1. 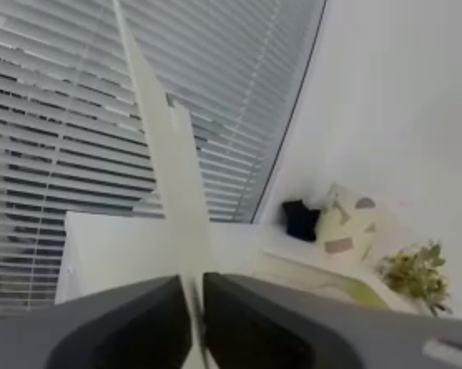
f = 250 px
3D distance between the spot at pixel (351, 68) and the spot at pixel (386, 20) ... 249 mm
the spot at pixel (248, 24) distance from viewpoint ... 518 mm
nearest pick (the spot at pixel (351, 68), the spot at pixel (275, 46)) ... The spot at pixel (275, 46)
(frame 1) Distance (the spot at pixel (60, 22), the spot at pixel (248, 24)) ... 408 mm
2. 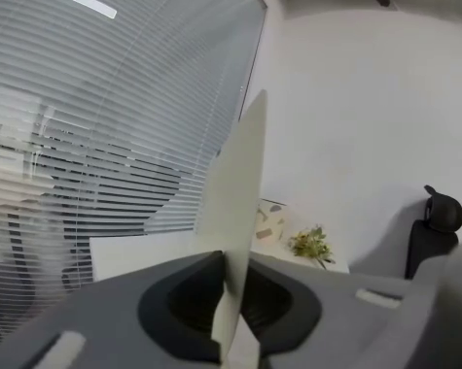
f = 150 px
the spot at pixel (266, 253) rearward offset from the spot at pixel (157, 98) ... 154 mm
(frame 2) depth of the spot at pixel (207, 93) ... 537 mm
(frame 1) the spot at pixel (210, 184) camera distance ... 616 mm
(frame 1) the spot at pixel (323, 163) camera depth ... 856 mm
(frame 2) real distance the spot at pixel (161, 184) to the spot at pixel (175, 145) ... 147 mm
